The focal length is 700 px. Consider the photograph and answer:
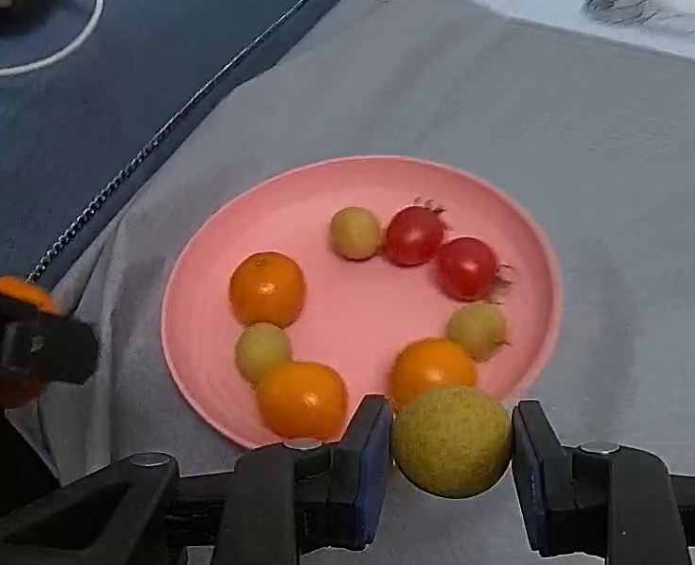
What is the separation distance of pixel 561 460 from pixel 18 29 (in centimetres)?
36.6

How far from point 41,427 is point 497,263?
0.254 m

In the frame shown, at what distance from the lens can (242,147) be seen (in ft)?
1.482

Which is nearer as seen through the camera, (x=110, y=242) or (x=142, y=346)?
(x=142, y=346)

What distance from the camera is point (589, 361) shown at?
13.05 inches

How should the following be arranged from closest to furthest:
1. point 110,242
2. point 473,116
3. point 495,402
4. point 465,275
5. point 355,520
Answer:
point 355,520 < point 495,402 < point 465,275 < point 110,242 < point 473,116

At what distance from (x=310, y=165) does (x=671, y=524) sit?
0.398 meters

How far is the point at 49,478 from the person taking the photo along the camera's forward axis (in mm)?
332

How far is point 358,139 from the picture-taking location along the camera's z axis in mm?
468

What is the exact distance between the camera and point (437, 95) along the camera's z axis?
1.626 ft

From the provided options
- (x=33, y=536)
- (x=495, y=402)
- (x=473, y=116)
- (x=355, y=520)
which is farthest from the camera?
(x=473, y=116)

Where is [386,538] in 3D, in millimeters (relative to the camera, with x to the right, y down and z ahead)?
(14, 110, 289)

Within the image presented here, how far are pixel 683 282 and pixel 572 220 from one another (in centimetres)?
7.7

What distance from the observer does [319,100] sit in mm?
491

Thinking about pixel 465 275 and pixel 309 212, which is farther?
pixel 309 212

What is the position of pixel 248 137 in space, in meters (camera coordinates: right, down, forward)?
(-0.067, -0.095, 0.460)

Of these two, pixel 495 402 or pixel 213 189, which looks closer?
pixel 495 402

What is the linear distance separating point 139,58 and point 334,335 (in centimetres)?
21.3

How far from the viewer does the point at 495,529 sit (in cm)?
28.2

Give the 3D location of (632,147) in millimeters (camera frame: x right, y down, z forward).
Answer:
(189, -90, 437)

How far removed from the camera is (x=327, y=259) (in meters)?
0.395

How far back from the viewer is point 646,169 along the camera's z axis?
0.422 m

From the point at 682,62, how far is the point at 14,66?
47.5cm
